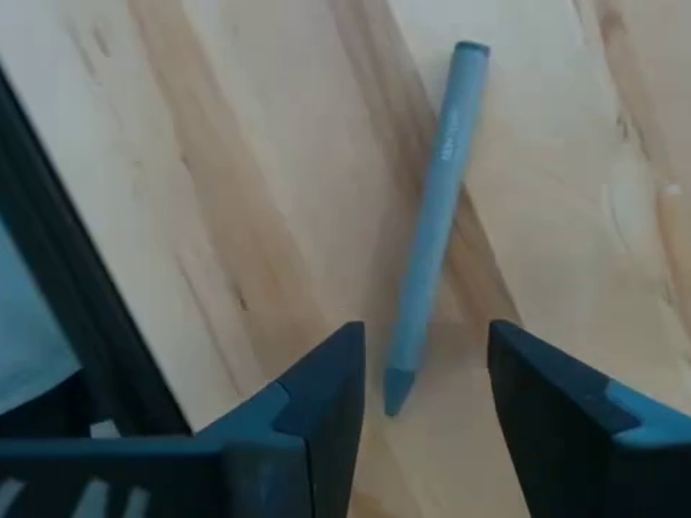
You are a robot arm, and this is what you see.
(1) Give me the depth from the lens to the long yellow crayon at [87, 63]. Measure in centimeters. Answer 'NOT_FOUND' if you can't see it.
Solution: NOT_FOUND
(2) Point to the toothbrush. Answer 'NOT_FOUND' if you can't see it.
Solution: NOT_FOUND
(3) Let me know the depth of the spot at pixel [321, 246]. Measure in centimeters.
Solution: 11.6 centimeters
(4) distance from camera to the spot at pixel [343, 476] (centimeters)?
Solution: 8.0 centimeters
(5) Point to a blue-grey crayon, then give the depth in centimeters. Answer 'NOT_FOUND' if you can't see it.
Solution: [431, 222], 10.5 centimeters
